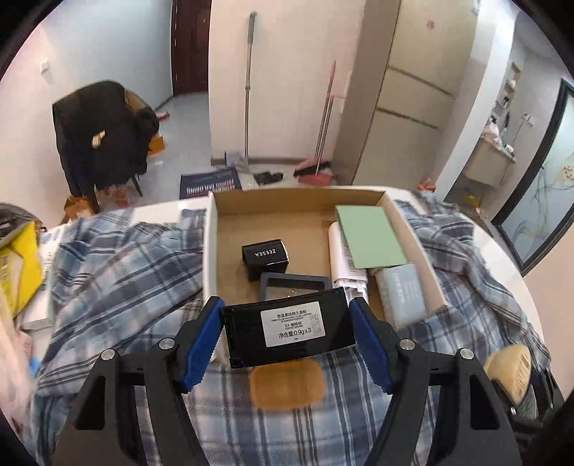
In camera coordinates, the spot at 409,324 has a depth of 189 mm.
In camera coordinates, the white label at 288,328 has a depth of 103 mm.
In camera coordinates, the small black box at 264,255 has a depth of 209 mm.
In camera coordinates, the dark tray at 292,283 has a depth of 212 mm.
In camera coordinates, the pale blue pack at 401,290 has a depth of 205 mm.
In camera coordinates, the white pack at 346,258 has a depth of 234 mm.
